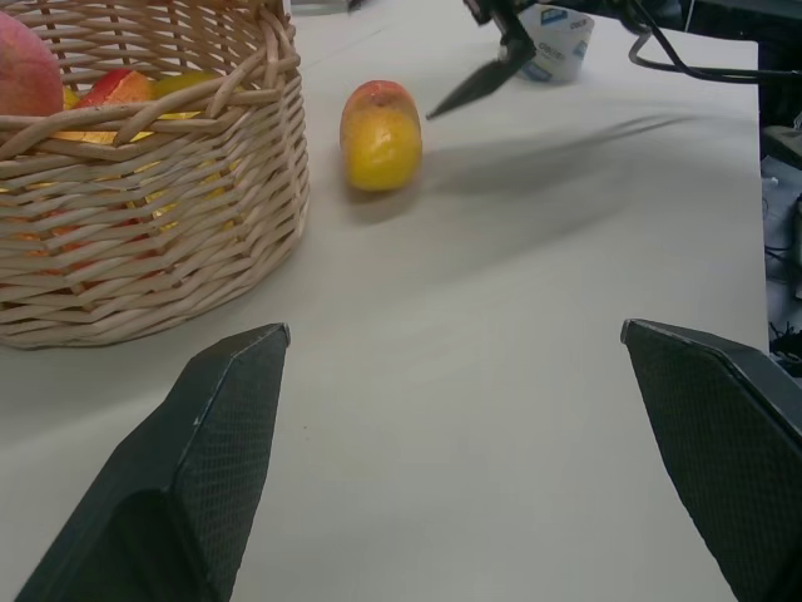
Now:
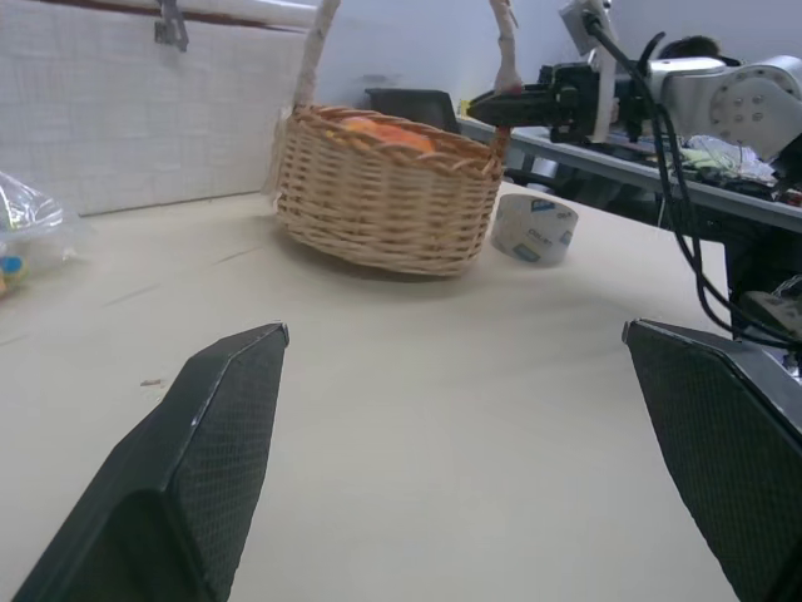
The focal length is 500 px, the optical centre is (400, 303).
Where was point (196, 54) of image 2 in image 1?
out of view
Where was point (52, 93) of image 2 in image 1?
out of view
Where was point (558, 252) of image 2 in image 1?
[572, 67]
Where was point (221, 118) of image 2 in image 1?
out of view
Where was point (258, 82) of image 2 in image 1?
out of view
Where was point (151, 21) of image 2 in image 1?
out of view
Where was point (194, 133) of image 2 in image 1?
out of view
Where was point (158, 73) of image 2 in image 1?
out of view
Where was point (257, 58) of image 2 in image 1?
out of view
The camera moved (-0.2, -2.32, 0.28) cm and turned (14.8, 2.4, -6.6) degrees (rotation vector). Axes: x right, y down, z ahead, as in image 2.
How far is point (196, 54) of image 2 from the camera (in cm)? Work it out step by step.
Match in image 1: out of view, so can't triangulate
Estimated depth: about 44.8 cm
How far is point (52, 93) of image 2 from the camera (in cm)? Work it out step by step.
Match in image 1: out of view, so can't triangulate
Estimated depth: about 39.4 cm
